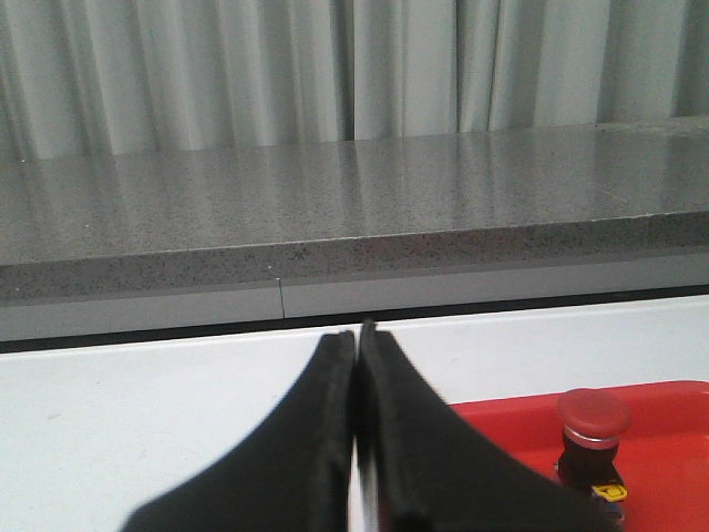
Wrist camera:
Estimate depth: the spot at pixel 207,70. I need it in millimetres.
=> 1009 mm
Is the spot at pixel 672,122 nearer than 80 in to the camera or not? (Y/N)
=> Y
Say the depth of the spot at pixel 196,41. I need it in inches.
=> 38.6 in
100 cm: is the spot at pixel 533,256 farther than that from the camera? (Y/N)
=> N
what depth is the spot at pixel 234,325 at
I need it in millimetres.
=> 582 mm
